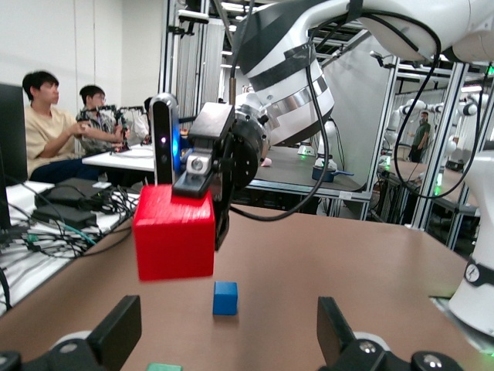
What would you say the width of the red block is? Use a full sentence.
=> A grasp on the red block requires a jaw opening of about 0.068 metres.
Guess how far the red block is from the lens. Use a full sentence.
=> The distance between the camera and the red block comes out to 0.250 metres.
